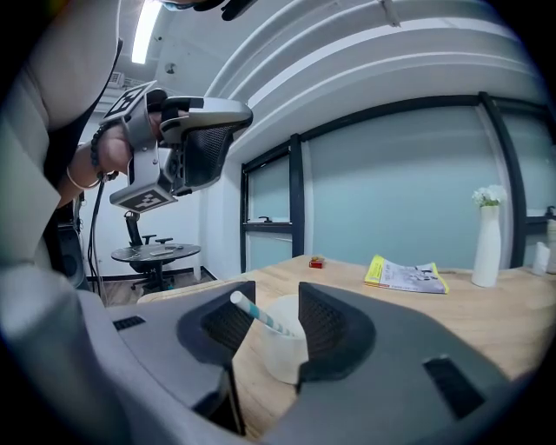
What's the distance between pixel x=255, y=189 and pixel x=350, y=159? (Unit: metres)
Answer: Approx. 1.12 m
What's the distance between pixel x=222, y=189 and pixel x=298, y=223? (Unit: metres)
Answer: Approx. 1.06 m
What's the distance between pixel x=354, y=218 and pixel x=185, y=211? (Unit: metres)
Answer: Approx. 2.49 m
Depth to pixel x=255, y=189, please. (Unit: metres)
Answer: Approx. 1.61 m
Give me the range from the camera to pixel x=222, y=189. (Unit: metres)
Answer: Approx. 1.53 m
